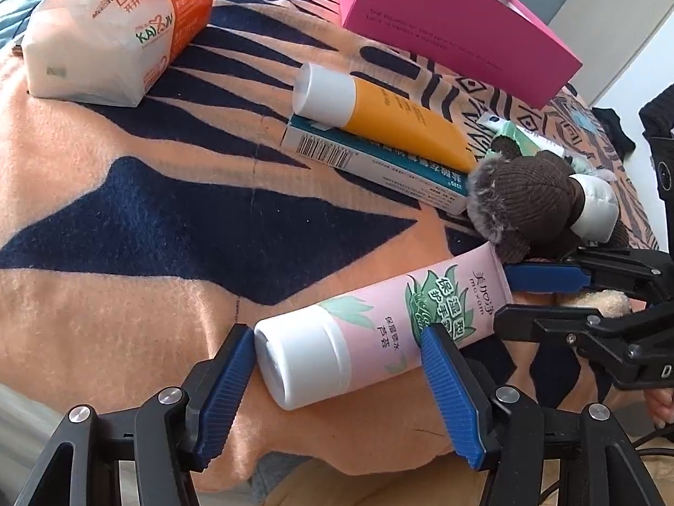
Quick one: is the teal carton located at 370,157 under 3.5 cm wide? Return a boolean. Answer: true
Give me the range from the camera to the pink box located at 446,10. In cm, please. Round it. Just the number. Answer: 26
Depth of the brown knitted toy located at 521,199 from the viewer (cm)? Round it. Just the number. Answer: 17
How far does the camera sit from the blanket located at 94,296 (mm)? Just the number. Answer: 104
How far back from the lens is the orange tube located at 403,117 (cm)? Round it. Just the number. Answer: 17
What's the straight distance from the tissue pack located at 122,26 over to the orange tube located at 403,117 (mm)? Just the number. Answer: 162
